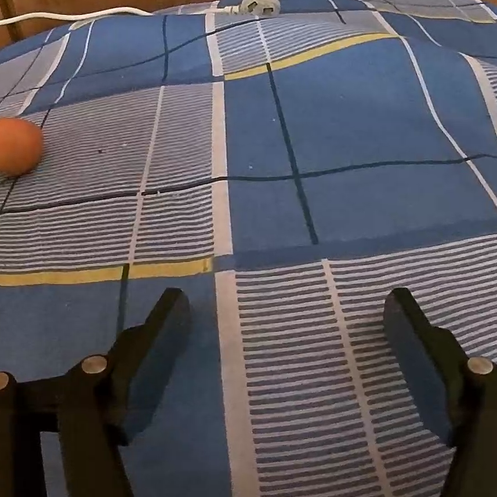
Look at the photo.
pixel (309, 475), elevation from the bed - 0.0 in
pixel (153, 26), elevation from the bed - 1.0 in
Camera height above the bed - 4.6 in
